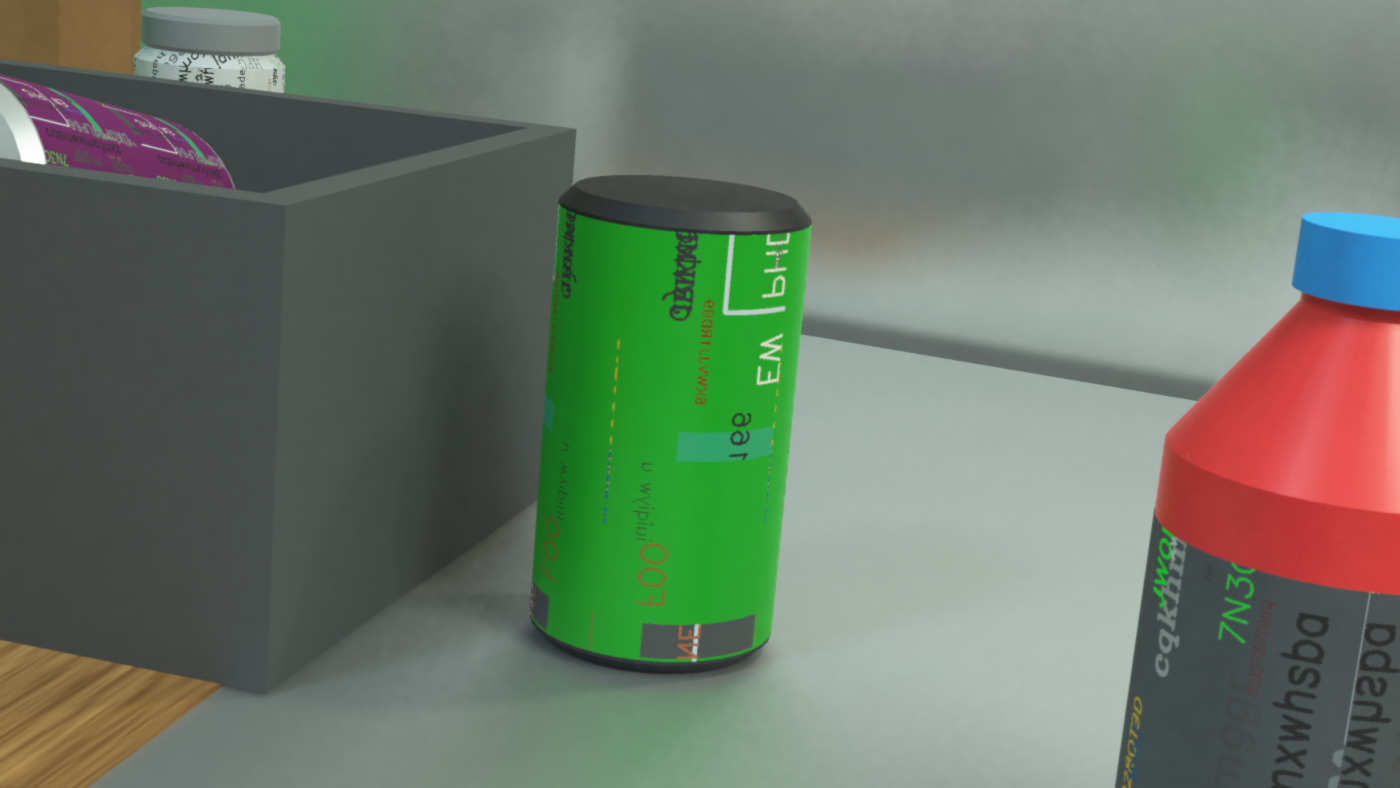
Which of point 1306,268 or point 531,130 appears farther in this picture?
point 531,130

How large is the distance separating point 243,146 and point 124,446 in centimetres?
20.6

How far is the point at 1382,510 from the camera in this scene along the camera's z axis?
0.38 meters

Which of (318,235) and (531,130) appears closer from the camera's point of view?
(318,235)

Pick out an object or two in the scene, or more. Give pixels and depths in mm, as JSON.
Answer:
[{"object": "can", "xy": [667, 420], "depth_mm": 535}]

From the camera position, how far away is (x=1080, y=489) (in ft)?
2.51

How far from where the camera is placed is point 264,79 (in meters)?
0.91

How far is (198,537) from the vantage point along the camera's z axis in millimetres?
515

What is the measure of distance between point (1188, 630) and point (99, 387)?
0.875ft

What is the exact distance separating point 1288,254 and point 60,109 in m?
0.55

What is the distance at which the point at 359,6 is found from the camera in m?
1.07

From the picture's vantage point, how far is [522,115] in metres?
1.05

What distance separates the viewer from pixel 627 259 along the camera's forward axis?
52.8 cm

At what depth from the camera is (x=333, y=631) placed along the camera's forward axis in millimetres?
552

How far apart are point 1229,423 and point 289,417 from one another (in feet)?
0.74

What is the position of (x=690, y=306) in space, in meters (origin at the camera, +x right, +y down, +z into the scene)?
(-0.002, -0.022, 0.528)

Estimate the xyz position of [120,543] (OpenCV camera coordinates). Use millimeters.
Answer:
(-142, 37, 522)

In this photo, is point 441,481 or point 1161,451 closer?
point 441,481
